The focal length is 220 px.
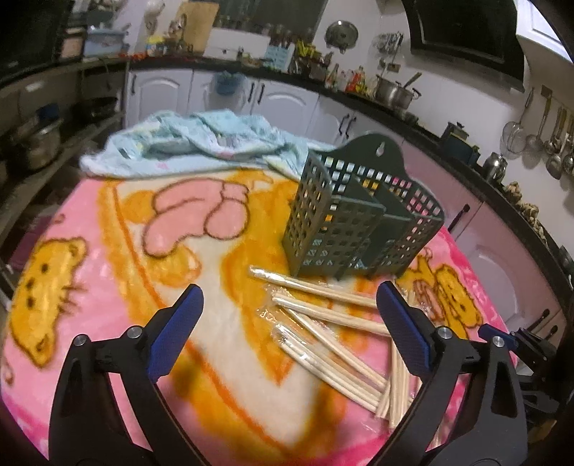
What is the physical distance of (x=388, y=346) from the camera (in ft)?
0.640

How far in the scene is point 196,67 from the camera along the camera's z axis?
37.07 inches

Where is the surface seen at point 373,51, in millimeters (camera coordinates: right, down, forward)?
(775, -1578, 1384)

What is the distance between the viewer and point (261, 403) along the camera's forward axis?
129 mm

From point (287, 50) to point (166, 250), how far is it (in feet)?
6.235

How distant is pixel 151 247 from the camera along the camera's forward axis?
207 mm

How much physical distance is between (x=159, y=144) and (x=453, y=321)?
56.3cm

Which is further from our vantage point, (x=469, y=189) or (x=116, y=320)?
(x=469, y=189)

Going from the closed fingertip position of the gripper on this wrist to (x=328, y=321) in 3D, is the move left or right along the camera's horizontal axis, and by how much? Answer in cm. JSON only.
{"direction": "right", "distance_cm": 4.1}

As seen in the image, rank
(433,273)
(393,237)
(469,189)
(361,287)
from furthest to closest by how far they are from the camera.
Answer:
(469,189) → (433,273) → (361,287) → (393,237)

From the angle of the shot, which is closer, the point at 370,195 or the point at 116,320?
the point at 116,320

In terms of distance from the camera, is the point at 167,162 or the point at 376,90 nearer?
the point at 167,162

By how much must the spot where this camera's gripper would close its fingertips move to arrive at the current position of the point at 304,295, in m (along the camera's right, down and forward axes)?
(0.019, 0.036, 0.091)

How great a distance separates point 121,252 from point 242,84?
1.268m

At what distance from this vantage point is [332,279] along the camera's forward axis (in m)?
0.250

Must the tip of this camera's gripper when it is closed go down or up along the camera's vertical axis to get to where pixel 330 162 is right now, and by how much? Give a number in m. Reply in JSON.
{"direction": "up", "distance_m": 0.106}

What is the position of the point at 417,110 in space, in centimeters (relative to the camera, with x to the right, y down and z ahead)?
(87.1, -78.7, 113.0)

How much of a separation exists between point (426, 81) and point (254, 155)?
144.6 centimetres

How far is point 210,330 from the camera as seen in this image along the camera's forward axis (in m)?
0.166

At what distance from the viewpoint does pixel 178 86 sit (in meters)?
0.984

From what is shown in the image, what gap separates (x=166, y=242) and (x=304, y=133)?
4.582 ft

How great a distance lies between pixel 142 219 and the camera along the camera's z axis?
0.757ft

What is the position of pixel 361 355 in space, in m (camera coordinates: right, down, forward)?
(0.074, 0.125, 0.182)

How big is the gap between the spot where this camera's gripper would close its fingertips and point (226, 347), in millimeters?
85

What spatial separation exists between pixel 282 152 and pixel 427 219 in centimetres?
31.9

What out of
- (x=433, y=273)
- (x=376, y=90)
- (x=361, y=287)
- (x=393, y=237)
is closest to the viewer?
(x=393, y=237)

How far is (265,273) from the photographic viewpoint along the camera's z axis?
0.224 meters
